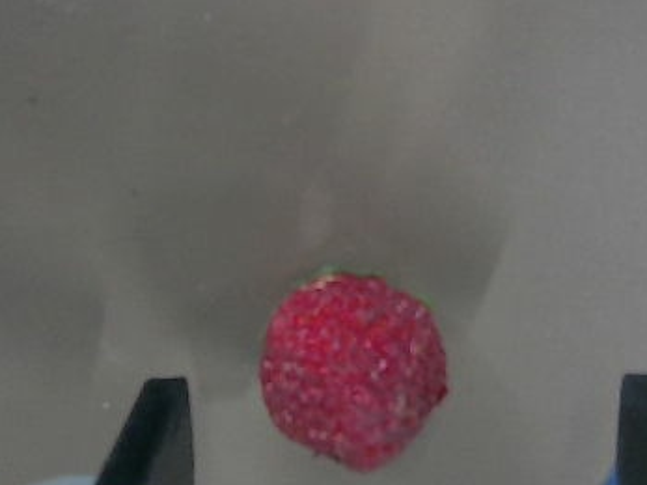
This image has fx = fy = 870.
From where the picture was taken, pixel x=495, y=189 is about fifteen centimetres away.
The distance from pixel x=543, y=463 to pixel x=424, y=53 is nine centimetres.
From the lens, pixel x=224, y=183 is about fourteen centimetres away.
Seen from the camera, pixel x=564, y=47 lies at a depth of fourteen centimetres.
